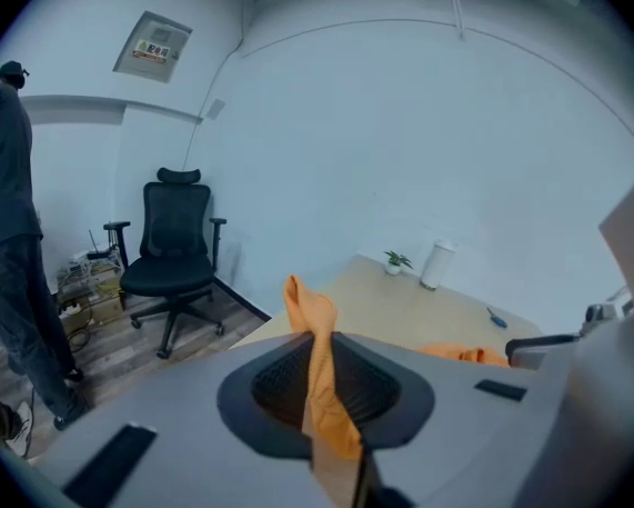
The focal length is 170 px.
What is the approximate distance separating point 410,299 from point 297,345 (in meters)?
0.475

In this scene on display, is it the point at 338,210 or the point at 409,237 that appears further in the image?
the point at 338,210

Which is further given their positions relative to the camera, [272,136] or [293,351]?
[272,136]

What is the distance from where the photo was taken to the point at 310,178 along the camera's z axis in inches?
32.17

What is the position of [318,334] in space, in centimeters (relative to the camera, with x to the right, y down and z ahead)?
(0.1, 5.6, 11.1)

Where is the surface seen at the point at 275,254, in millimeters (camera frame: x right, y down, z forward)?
(-254, 0, 1020)

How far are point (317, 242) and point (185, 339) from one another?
101.1cm

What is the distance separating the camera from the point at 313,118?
73.5 centimetres

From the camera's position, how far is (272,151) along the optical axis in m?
0.887

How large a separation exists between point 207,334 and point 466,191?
62.31 inches

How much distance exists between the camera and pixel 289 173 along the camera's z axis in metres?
0.868

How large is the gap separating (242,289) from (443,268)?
4.258 feet

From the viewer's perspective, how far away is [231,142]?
3.379 ft

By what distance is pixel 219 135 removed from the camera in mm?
1077

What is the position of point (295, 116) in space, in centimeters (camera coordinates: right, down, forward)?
(-12.0, -76.9, 77.4)

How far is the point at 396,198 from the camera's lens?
65.4 cm

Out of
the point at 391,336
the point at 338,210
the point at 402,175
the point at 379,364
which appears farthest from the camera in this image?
the point at 338,210

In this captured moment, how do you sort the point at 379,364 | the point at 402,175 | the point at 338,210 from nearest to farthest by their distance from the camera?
the point at 379,364, the point at 402,175, the point at 338,210

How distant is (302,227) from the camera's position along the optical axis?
0.894m

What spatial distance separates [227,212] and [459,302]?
1.466 m

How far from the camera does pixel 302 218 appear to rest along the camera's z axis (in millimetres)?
883

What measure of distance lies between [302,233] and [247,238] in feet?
1.511

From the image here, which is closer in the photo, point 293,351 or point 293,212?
point 293,351
